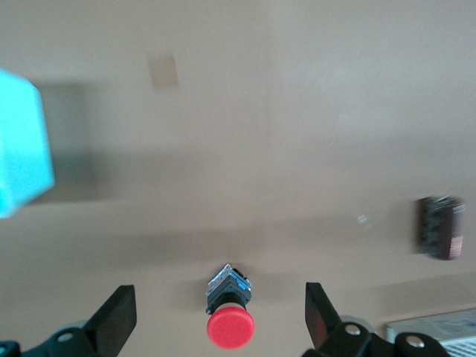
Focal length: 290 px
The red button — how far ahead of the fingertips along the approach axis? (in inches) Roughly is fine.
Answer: Around 2 in to go.
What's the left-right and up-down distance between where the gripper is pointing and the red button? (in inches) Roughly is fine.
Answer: Approximately 0 in to the right and 2 in down.
